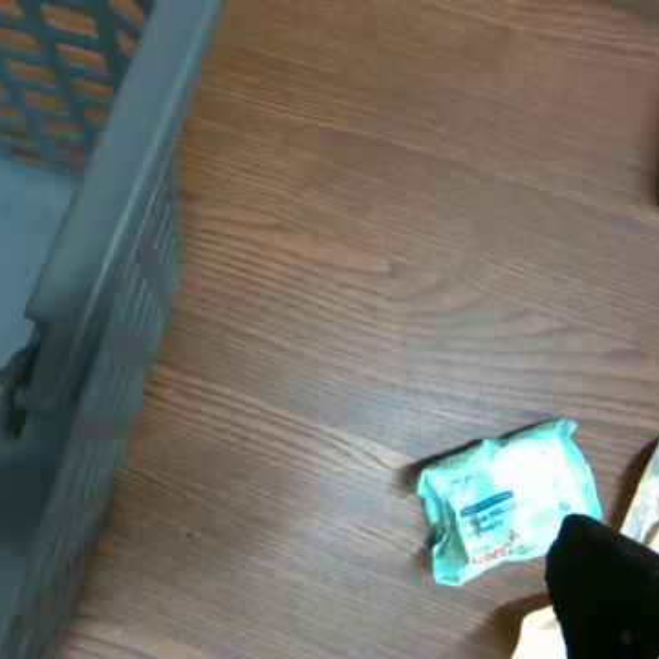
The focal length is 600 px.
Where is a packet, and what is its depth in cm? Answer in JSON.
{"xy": [502, 491], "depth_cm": 36.6}
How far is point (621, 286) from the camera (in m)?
0.41
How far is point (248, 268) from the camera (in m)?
0.42
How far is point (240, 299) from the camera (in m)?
0.41
